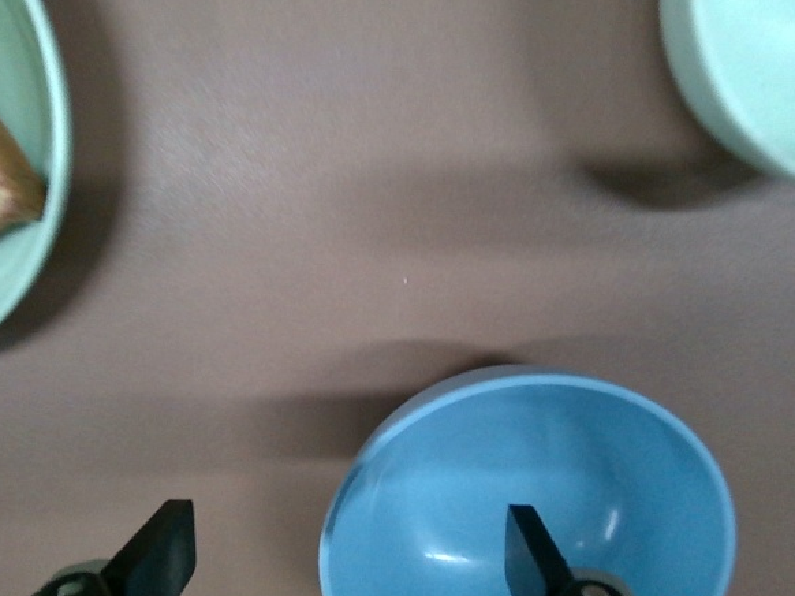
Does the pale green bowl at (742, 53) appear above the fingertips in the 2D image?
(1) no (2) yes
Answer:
2
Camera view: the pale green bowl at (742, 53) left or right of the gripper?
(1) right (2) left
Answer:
1
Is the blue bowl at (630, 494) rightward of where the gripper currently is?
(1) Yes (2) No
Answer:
1
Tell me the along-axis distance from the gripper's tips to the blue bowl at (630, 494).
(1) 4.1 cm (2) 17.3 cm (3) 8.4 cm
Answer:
1
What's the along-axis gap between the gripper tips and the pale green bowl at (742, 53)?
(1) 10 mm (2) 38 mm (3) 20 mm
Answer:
3
